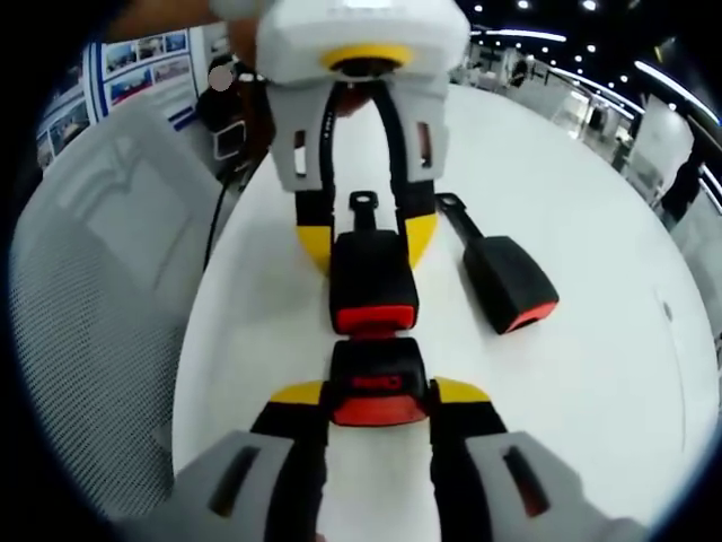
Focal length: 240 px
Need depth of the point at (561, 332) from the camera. 142 mm
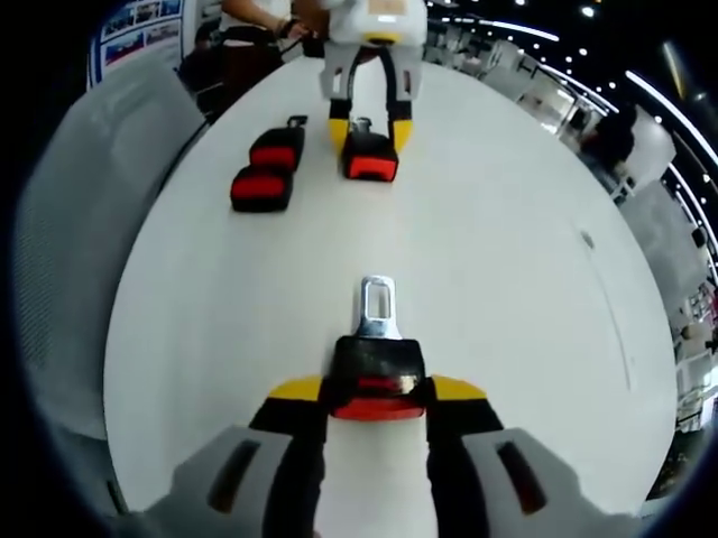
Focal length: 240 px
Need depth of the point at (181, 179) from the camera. 195 mm
